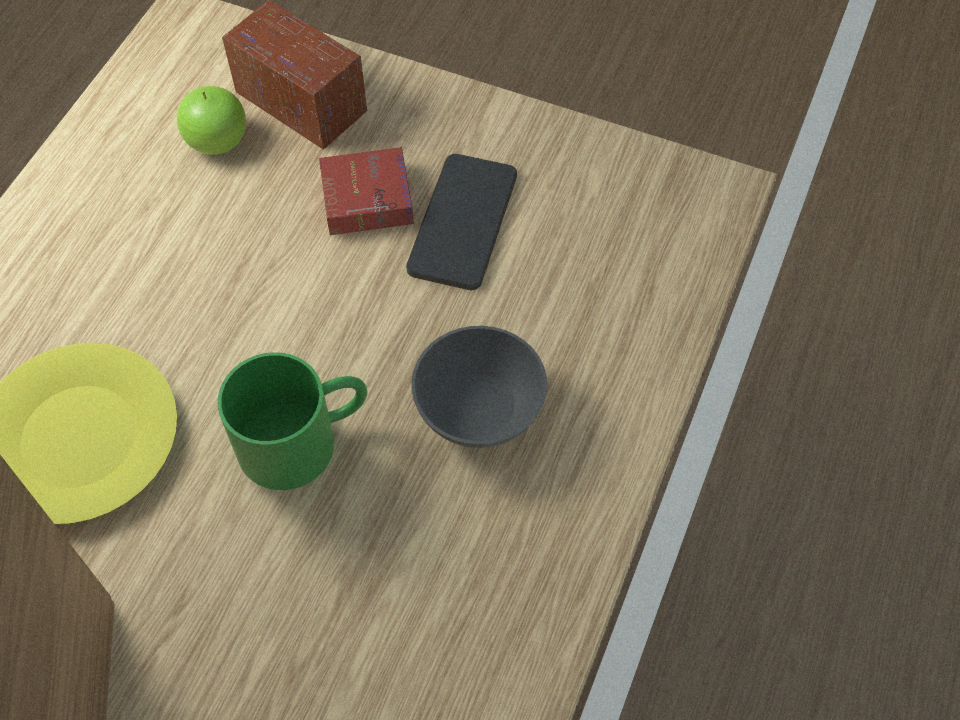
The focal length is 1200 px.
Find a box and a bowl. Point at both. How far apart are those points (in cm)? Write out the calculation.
Box: pixel (366, 191), depth ≈ 115.3 cm
Bowl: pixel (479, 386), depth ≈ 107.0 cm
Offset across the image ≈ 21.4 cm
Depth offset = 115.3 − 107.0 = 8.3 cm
Straight-line distance = √(offset across the image² + depth offset²) = √(21.4² + 8.3²) = 23.0 cm
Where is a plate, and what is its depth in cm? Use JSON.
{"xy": [85, 427], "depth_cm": 105.0}
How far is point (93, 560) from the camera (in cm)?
99.2
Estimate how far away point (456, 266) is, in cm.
113.1
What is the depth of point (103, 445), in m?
1.041
